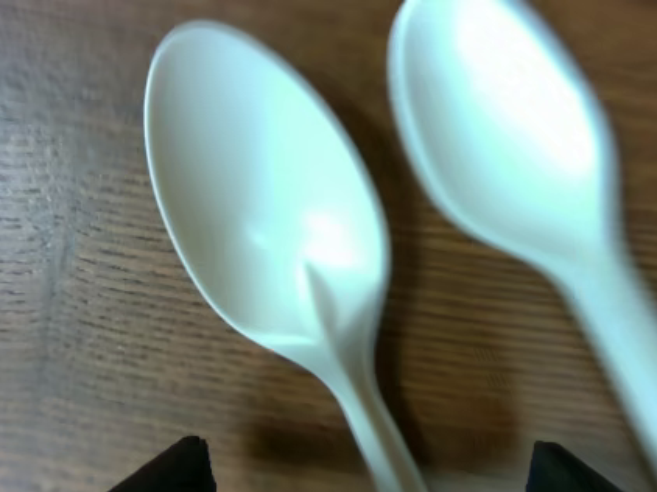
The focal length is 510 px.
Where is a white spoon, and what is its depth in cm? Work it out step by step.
Pixel: (260, 181)
Edge pixels: (238, 330), (388, 260)
Size in the image = √((388 - 238)² + (330 - 260)²) = 166 px
Physical size ≈ 3.1 cm
Distance from the camera = focal length · physical size / size in the image = 510 · 3.1 / 166 = 9.5 cm
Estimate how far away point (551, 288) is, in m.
0.104
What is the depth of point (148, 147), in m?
0.092
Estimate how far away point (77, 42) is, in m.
0.100
